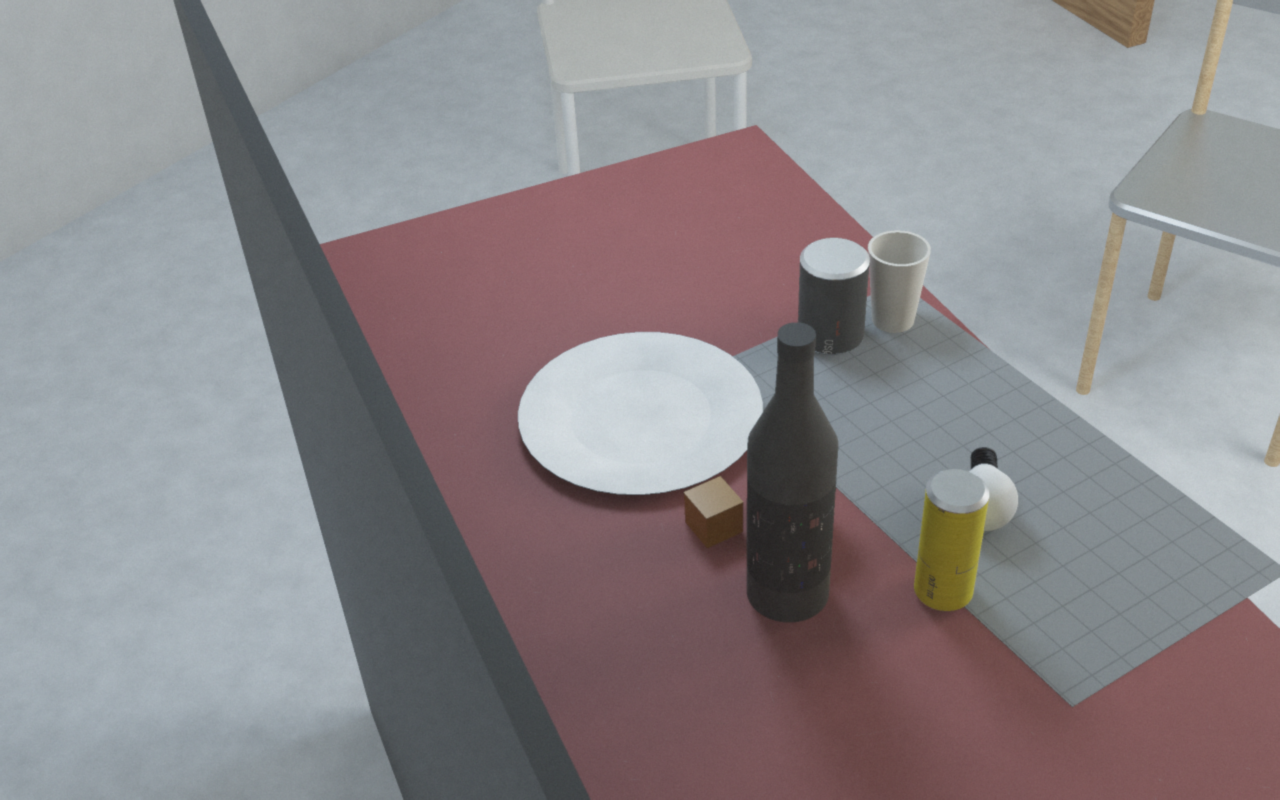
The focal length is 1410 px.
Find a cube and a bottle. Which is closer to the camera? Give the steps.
Cube: pixel (713, 512), depth ≈ 132.4 cm
Bottle: pixel (791, 489), depth ≈ 116.3 cm
Compare the depths: 116.3 < 132.4
Closer: bottle
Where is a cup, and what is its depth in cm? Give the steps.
Position in the image: (896, 278)
Opposite edges: (899, 231), (899, 331)
Apparent span = 331 - 231 = 100 px
Physical span ≈ 11.0 cm
Distance = focal length · physical span / apparent span = 1410 · 11.0 / 100 = 155.1 cm
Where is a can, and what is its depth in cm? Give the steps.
Position in the image: (834, 293)
Opposite edges: (828, 354), (836, 238)
Apparent span = √((836 - 828)² + (354 - 238)²) = 116 px
Physical span ≈ 12.6 cm
Distance = focal length · physical span / apparent span = 1410 · 12.6 / 116 = 153.2 cm
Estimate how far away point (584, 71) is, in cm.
304.4
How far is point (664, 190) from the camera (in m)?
1.824
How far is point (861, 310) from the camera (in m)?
1.526
